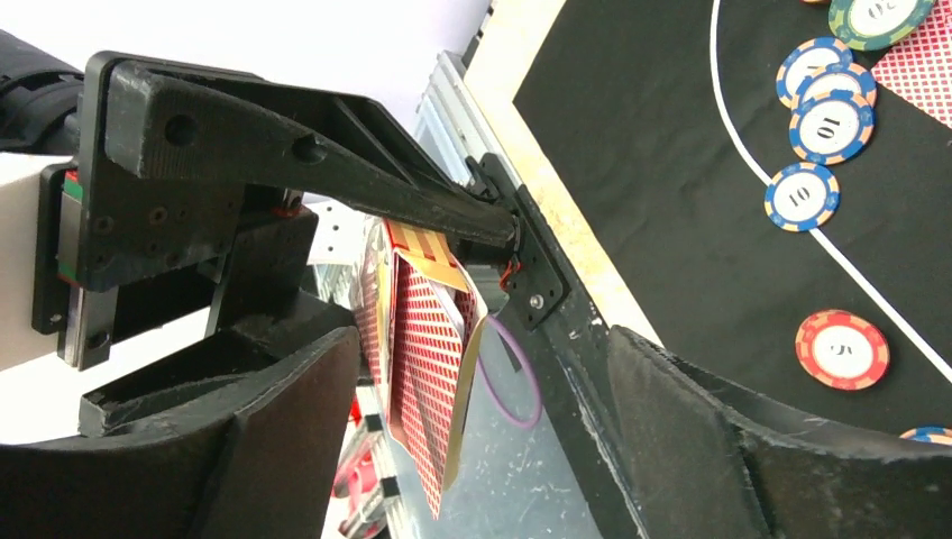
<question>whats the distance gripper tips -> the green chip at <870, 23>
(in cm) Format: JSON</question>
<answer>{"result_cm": 26.2}</answer>
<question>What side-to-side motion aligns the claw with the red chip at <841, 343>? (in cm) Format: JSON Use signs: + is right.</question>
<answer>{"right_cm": 19.1}</answer>
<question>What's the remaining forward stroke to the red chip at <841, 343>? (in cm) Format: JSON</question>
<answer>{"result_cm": 6.7}</answer>
